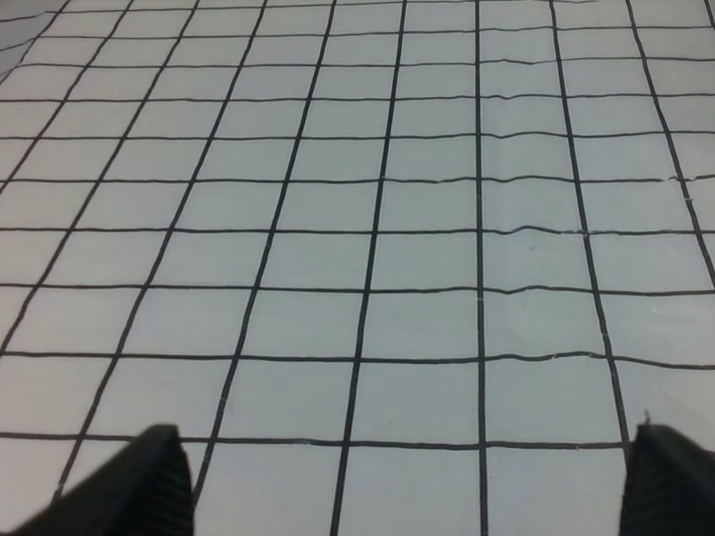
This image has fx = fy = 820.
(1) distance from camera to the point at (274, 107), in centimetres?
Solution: 46.0cm
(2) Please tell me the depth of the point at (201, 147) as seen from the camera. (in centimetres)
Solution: 43.5cm
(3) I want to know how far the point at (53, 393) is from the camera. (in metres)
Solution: 0.312m
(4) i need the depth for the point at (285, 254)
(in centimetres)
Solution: 36.4cm
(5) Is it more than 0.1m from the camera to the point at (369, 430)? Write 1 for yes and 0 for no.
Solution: 1
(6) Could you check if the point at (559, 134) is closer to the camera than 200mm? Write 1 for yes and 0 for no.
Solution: 0
